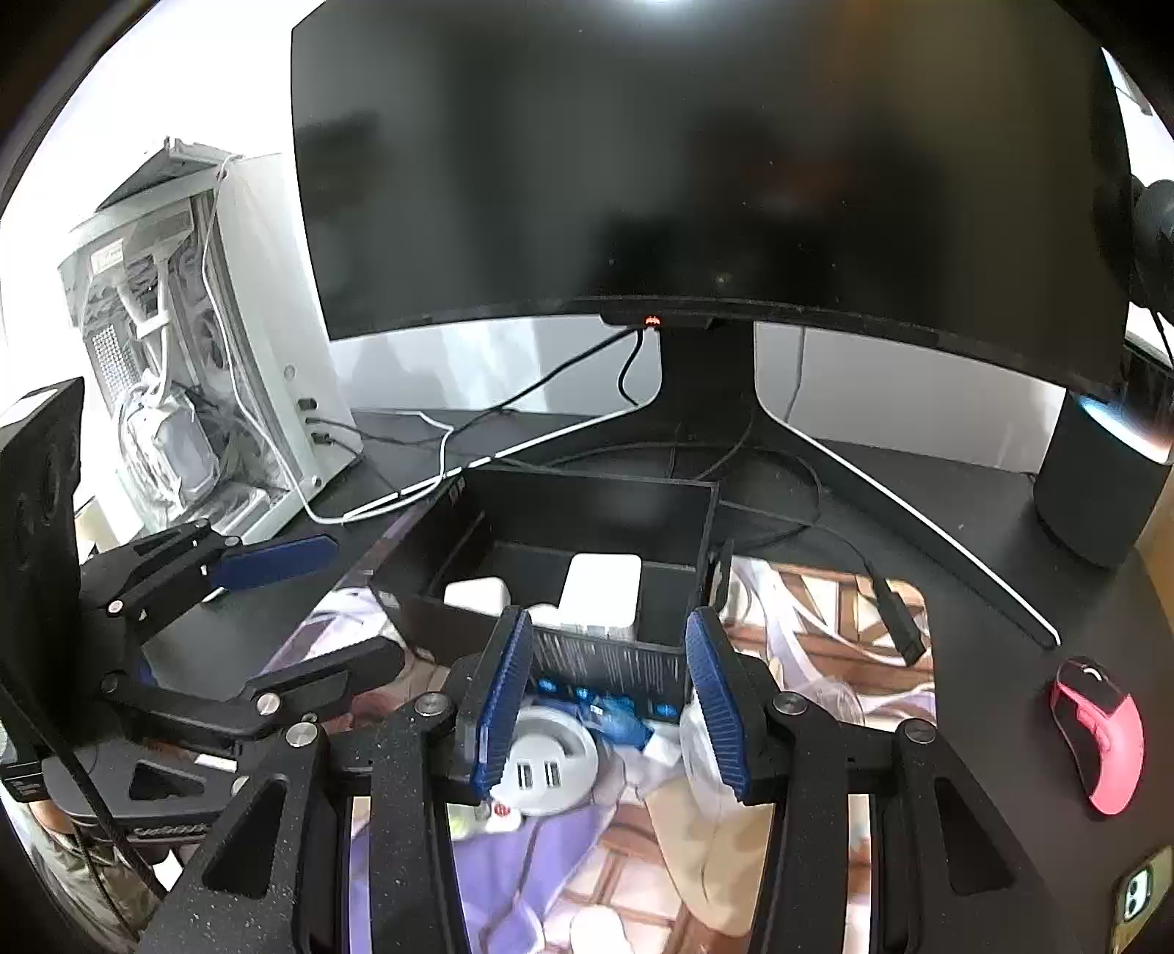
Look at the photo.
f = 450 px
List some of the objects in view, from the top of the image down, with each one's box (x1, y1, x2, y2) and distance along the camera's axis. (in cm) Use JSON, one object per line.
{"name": "white cable", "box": [200, 155, 455, 525], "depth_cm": 40.4}
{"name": "black open box", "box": [371, 466, 718, 721], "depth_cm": 32.7}
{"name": "blue plastic object", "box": [209, 534, 338, 591], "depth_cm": 13.9}
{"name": "white power adapter", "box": [558, 553, 642, 641], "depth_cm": 26.2}
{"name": "white power adapter", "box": [443, 577, 511, 616], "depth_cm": 26.6}
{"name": "blue plastic object", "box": [685, 610, 749, 798], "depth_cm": 8.1}
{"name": "blue plastic object", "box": [470, 611, 533, 799], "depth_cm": 7.8}
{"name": "blue plastic object", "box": [578, 696, 653, 750], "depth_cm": 20.4}

